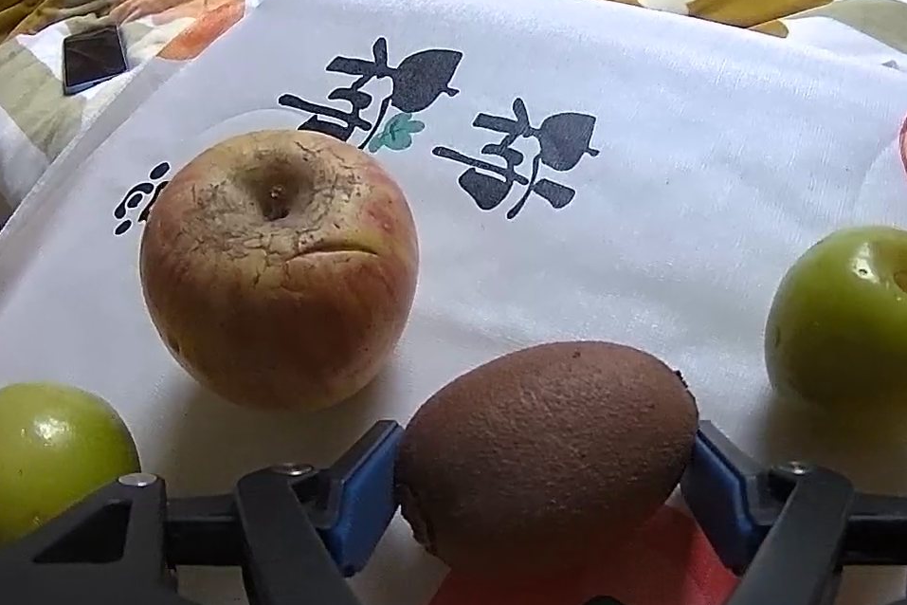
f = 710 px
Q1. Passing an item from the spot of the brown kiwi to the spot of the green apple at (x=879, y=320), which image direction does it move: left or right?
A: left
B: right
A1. B

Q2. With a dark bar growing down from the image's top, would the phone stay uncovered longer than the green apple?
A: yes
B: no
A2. B

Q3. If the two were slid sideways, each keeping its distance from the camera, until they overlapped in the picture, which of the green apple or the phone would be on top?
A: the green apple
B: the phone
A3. A

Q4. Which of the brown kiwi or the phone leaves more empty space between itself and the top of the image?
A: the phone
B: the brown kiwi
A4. B

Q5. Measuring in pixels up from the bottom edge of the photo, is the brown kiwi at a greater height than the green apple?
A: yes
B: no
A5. B

